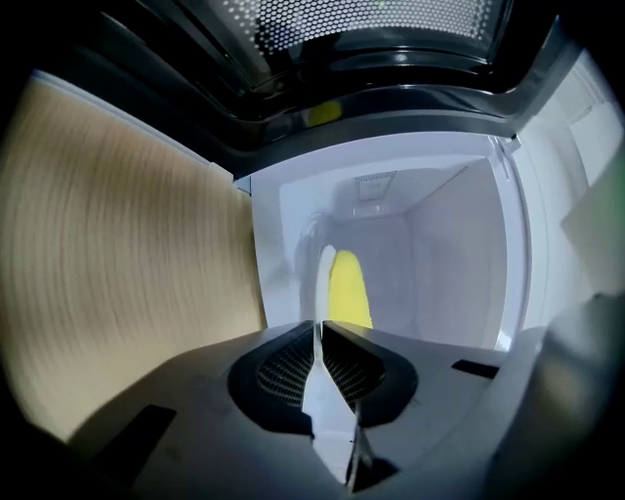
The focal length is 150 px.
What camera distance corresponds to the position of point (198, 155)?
0.240 ft

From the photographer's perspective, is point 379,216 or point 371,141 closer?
point 371,141

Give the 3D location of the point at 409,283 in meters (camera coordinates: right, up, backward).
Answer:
(0.205, -0.074, -0.281)

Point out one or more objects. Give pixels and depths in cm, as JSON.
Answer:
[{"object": "yellow corn", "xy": [350, 288], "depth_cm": 14.1}]

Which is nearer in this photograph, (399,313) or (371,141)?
(371,141)

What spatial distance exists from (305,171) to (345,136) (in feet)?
0.12

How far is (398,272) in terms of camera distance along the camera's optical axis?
289 mm

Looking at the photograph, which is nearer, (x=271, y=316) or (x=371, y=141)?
(x=371, y=141)

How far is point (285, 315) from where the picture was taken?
0.401 feet

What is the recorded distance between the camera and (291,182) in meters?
0.11

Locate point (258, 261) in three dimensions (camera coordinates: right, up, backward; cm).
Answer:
(-4.9, -1.1, -12.5)

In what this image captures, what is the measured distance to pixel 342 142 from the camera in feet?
0.26

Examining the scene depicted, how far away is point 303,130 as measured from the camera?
0.07 m

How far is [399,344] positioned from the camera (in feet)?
0.20

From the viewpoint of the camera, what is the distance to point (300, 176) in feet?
0.34

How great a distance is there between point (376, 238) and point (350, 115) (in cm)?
27.2

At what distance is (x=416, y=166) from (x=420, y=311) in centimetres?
28.5

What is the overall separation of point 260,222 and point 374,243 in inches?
9.98
